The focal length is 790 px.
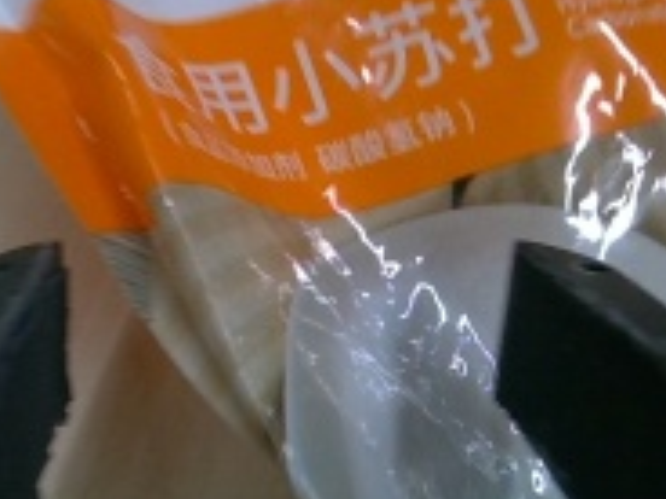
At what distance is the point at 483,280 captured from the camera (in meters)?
0.104

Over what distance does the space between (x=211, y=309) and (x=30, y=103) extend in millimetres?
35

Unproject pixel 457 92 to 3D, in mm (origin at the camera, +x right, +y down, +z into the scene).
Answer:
(18, -23, 120)

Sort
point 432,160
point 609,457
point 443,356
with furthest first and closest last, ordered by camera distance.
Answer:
point 432,160, point 443,356, point 609,457

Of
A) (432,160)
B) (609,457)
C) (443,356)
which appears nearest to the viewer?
(609,457)

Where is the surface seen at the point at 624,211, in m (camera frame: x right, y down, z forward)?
(0.040, -0.005, 0.116)

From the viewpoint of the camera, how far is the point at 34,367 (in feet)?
0.251

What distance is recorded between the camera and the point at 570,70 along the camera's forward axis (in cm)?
12.3

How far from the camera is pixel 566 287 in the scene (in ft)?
0.277

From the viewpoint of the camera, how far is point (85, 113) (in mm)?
96

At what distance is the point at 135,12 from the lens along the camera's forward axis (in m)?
0.112

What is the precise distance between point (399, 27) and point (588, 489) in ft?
0.234

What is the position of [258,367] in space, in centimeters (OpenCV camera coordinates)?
(-0.9, 1.4, 9.3)

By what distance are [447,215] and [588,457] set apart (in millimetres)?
42

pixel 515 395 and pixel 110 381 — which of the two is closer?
pixel 515 395

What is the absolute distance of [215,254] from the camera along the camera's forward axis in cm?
9.4

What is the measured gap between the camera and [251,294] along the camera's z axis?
96 mm

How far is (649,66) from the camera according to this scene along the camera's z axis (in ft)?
0.413

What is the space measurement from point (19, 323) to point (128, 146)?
29 mm

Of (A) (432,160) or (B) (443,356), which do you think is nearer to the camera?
(B) (443,356)

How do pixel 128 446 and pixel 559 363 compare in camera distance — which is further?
pixel 128 446
